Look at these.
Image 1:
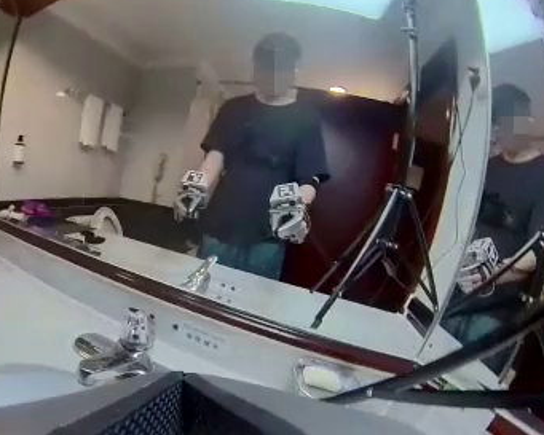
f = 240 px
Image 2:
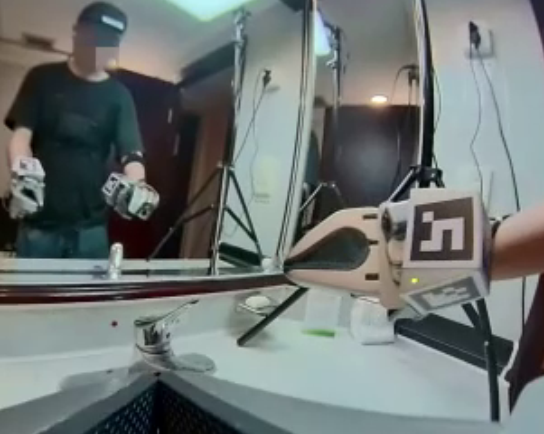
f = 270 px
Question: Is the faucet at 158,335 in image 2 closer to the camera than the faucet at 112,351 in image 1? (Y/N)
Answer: N

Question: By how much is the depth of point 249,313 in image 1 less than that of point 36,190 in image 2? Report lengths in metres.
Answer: 0.164

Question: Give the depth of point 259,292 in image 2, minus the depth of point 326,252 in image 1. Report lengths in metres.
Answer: -0.903

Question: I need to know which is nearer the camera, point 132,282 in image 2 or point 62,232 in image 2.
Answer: point 132,282 in image 2

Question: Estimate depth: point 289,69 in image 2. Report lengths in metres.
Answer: 1.128

